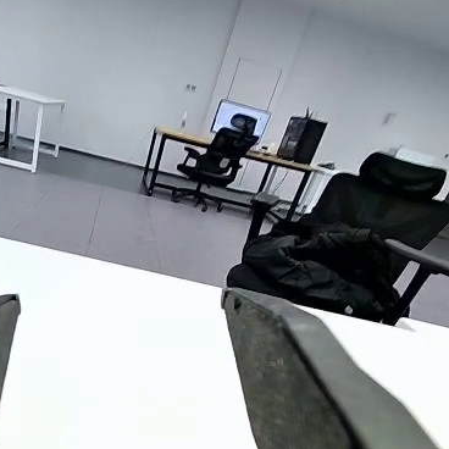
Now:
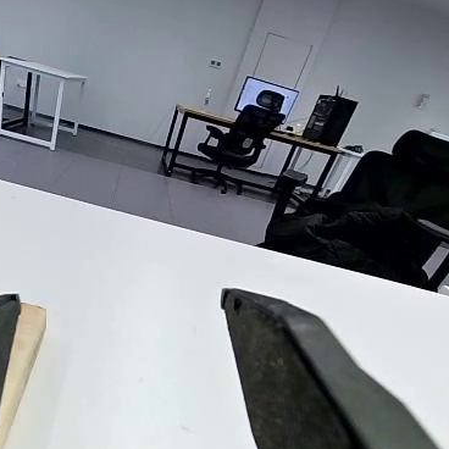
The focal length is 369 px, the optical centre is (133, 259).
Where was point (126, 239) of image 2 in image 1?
[83, 288]
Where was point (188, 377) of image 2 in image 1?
[129, 446]
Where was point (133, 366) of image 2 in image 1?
[73, 438]
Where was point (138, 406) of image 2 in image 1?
out of view
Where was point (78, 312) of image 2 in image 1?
[22, 379]
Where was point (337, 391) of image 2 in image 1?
on the gripper
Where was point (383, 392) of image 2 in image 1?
on the gripper
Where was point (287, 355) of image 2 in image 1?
on the gripper
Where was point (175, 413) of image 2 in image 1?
out of view
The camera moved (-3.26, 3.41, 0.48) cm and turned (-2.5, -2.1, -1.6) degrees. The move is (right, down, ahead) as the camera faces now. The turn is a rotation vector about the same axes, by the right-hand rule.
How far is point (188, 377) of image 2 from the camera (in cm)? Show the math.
Match in image 1: (129, 446)
Lens distortion: small
Without the rotation = (129, 446) rotated by (2.5, 2.1, 1.6) degrees = (138, 426)
Parallax in x = 138 − 188 = -50 px
Pixels from centre = 138 − 133 = 5 px
Depth = (focal length × move right − pixels from centre × move ahead) / parallax = (369 × (-3.26) − 5 × 0.48) / (-50) = (-1202.94 − 2.4) / (-50) = -1205.34 / (-50) = 24.1 cm
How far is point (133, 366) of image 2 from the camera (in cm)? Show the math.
Match in image 1: (73, 438)
Lens distortion: small
Without the rotation = (73, 438) rotated by (2.5, 2.1, 1.6) degrees = (83, 416)
Parallax in x = 83 − 133 = -50 px
Pixels from centre = 83 − 133 = -50 px
Depth = (focal length × move right − pixels from centre × move ahead) / parallax = (369 × (-3.26) − (-50) × 0.48) / (-50) = (-1202.94 − (-24)) / (-50) = -1178.94 / (-50) = 23.6 cm
